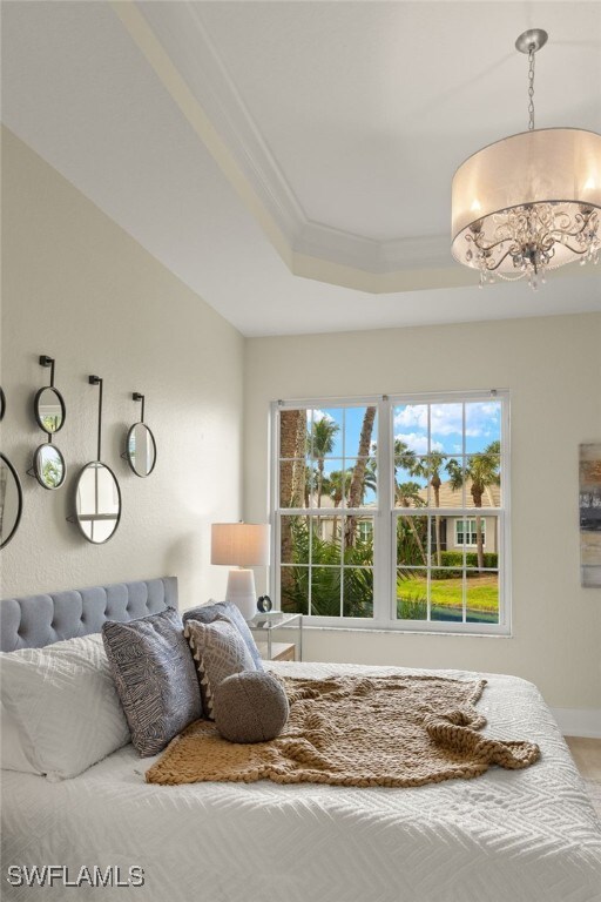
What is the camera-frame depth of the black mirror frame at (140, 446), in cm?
348.6
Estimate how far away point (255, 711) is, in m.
2.30
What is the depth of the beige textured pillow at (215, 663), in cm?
259.4
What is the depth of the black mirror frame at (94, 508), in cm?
309.2
